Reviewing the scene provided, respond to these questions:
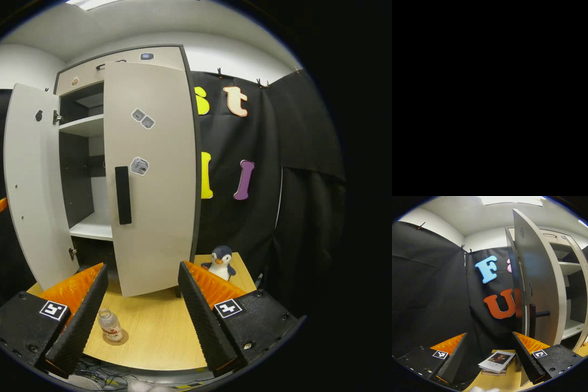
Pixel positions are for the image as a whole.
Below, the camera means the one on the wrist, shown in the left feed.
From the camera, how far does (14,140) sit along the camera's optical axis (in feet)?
0.677

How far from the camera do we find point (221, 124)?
0.942 metres

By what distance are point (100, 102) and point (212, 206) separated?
36.19 inches

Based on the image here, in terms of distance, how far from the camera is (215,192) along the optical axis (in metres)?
1.026

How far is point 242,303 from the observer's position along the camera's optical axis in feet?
0.240

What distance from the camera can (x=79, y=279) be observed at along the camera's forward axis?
85 mm

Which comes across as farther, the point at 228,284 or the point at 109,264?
the point at 109,264

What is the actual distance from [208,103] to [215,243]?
1.057 meters

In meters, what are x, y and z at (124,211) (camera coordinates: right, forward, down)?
(-0.174, 0.376, 0.043)

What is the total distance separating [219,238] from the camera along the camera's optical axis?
44.01 inches

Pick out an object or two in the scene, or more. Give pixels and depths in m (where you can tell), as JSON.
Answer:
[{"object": "small clear bottle", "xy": [109, 325]}, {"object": "toy penguin", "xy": [221, 262], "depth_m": 0.673}]

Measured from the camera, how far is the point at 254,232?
3.836ft

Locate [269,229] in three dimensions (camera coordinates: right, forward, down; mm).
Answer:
(627, 1185, 275)

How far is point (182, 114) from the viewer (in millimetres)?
413

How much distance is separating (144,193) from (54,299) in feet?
1.262

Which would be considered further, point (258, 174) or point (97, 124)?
point (258, 174)

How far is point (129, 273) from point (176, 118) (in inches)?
21.71

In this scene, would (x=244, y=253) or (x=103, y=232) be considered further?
(x=244, y=253)
